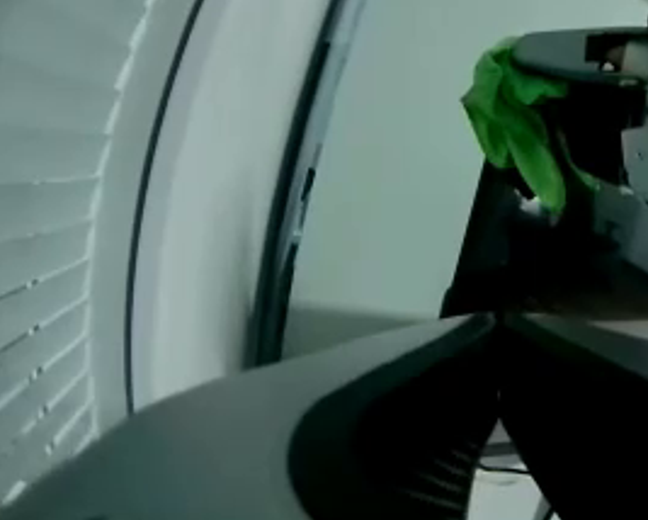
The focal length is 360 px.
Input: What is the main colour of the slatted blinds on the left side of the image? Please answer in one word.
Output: White
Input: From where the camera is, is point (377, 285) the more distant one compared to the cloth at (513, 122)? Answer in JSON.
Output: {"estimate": true}
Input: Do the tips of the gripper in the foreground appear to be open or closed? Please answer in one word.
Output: Closed
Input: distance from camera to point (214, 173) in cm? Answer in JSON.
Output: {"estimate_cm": 34.7}
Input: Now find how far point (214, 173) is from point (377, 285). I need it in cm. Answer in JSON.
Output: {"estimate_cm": 37.8}
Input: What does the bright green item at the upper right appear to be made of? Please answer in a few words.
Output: Thin, crumpled fabric
